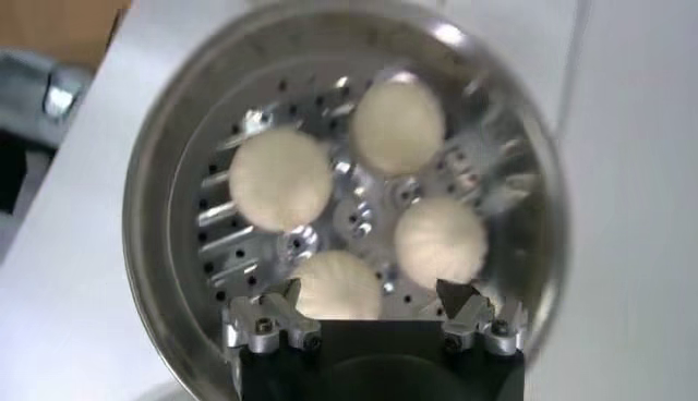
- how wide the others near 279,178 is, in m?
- 0.074m, roughly.
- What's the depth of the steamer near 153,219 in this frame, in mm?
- The steamer near 153,219 sits about 228mm away.
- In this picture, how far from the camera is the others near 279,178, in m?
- Approximately 0.247m.
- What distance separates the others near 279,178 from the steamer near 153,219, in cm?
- roughly 8.5cm
